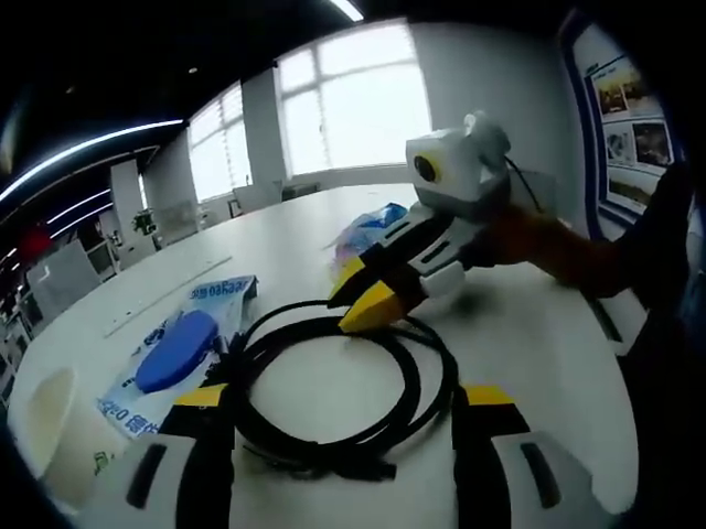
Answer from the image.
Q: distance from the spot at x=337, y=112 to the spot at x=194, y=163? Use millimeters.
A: ~3185 mm.
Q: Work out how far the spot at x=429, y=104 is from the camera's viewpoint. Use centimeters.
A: ~163.2 cm.
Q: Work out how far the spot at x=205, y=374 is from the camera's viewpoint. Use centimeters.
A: ~13.2 cm.
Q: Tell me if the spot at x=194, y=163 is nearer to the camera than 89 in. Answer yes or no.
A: No.
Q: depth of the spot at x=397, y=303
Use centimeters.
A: ~16.2 cm.
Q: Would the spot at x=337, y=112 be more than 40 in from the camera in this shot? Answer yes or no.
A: Yes.
